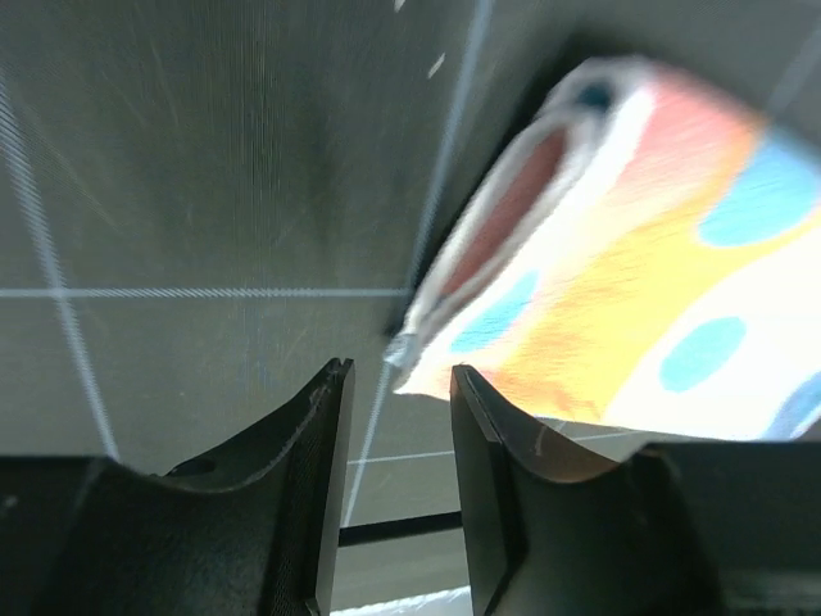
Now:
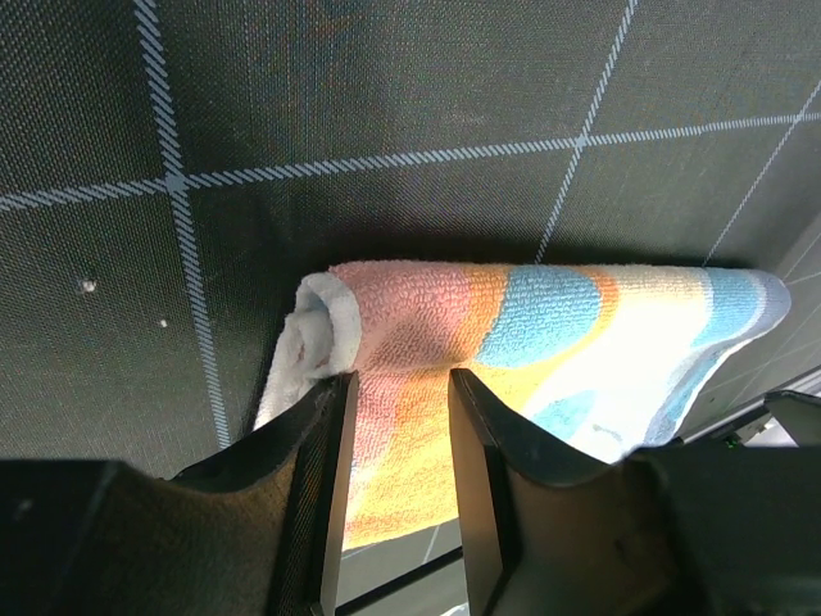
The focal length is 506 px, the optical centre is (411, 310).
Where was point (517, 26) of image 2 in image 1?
out of view
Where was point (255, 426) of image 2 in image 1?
[456, 228]
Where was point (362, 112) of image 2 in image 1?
out of view
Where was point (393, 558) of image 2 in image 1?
hidden
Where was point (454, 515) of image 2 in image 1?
[584, 418]
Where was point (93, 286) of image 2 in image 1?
out of view
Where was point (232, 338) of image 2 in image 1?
[480, 109]
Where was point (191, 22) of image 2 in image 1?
out of view
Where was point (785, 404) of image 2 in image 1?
out of view
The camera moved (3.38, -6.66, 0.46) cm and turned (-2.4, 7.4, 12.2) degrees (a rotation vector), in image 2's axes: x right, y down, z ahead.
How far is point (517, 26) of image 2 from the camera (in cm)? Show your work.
In image 1: out of view, so can't triangulate
Depth: about 10.7 cm
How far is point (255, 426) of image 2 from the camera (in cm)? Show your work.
In image 1: (456, 228)
Lens distortion: small
Corrected for the turn = (456, 228) rotated by (2.4, -7.4, -12.2) degrees = (370, 206)
Parallax in y = 206 - 426 = -220 px
Pixels from centre = 206 - 310 = -104 px
Depth = (focal length * move down - pixels from centre * move ahead) / parallax = (506 * (-6.66) - (-104) * 0.46) / (-220) = (-3369.96 - (-47.84)) / (-220) = -3322.12 / (-220) = 15.1 cm
